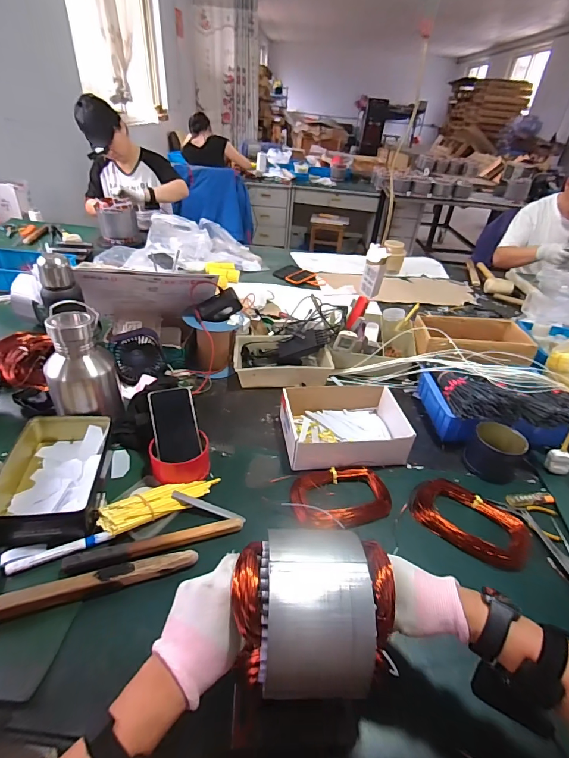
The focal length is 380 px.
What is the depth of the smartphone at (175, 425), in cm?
70.3
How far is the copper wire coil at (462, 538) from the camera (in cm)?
67.8
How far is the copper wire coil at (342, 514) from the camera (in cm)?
69.2
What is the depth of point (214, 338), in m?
0.898
